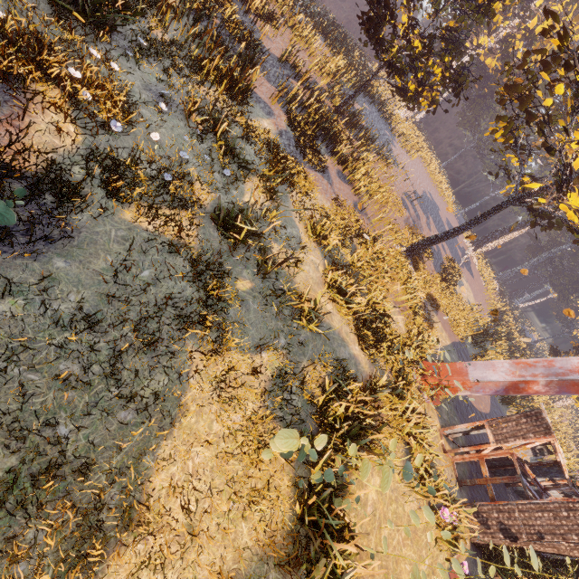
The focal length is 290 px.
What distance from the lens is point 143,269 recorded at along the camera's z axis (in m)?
6.24

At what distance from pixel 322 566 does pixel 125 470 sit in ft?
12.8

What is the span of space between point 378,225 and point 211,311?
13.8m

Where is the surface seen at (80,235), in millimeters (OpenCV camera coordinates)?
(-4223, -1090, 5863)

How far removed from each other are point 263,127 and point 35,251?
11739mm

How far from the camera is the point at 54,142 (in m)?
6.19

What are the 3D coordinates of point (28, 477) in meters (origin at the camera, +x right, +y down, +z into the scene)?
(-3.76, 2.71, 4.18)

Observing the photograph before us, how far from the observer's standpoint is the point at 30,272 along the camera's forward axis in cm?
510

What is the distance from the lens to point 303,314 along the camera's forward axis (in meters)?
9.38

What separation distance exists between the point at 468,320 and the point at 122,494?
1039 inches

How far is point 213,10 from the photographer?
1321cm

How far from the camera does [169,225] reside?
7.27 metres

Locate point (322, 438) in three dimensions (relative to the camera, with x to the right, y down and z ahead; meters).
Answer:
(0.57, 2.57, 5.01)

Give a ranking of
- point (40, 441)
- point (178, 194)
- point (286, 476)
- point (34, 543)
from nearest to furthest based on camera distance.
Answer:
point (34, 543)
point (40, 441)
point (286, 476)
point (178, 194)

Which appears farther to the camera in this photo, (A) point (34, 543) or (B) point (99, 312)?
(B) point (99, 312)

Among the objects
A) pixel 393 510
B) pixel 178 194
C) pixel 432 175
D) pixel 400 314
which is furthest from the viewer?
pixel 432 175

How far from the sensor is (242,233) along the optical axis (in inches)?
332

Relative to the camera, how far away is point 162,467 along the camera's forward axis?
16.7 feet

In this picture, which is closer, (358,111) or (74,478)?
(74,478)

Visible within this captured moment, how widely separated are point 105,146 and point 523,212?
267 ft

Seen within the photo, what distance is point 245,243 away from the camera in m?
8.26

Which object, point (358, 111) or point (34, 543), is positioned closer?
point (34, 543)

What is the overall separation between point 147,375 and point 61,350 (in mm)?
1475
